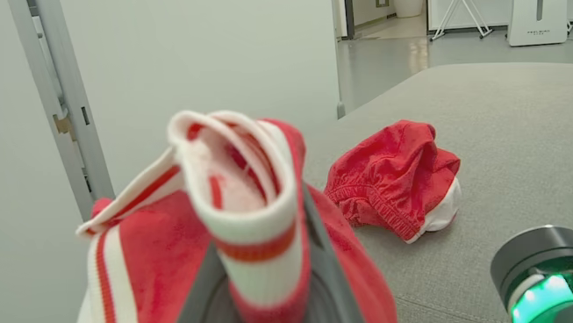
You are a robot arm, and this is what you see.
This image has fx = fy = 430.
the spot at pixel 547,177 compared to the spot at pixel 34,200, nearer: the spot at pixel 547,177
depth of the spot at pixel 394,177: 486 millimeters
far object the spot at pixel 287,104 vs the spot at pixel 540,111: the spot at pixel 287,104
